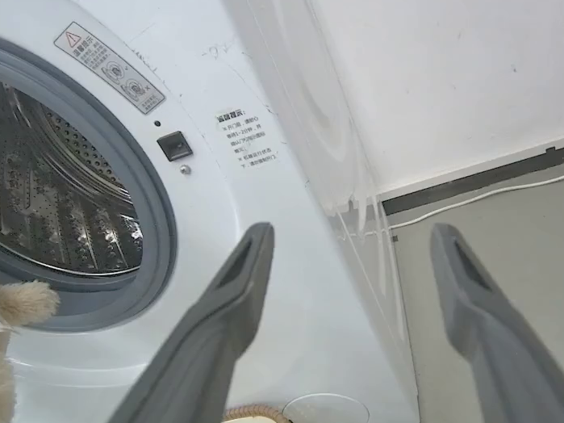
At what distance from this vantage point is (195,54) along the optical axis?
283 millimetres

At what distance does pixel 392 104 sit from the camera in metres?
0.81

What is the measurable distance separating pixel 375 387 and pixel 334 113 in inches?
14.77

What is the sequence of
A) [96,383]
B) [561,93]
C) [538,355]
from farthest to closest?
[561,93]
[96,383]
[538,355]

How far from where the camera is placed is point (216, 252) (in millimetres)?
403

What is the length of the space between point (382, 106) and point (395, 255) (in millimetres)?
321

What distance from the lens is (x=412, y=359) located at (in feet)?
2.03

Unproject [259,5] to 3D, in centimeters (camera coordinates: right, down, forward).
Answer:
(-1.9, -17.5, 33.9)

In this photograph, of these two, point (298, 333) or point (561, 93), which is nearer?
point (298, 333)

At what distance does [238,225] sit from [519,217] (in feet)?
2.15

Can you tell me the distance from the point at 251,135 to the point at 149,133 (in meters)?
0.09

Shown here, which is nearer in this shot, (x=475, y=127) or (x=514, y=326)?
(x=514, y=326)

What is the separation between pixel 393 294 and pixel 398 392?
172 millimetres

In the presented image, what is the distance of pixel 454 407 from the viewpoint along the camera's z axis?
0.53 metres

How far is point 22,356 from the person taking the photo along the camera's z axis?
1.783ft

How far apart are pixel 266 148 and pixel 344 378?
0.976 ft

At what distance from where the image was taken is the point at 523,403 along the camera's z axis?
0.06 meters

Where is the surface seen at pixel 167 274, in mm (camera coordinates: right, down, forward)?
(-118, 65, 432)

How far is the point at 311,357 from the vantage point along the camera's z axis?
0.44 metres

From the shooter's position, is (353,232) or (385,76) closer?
(353,232)

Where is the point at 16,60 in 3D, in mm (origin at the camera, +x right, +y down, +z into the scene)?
(-201, -115, 325)

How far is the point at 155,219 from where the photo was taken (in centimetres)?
39.1

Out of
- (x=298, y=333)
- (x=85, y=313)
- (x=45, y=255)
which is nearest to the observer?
(x=298, y=333)
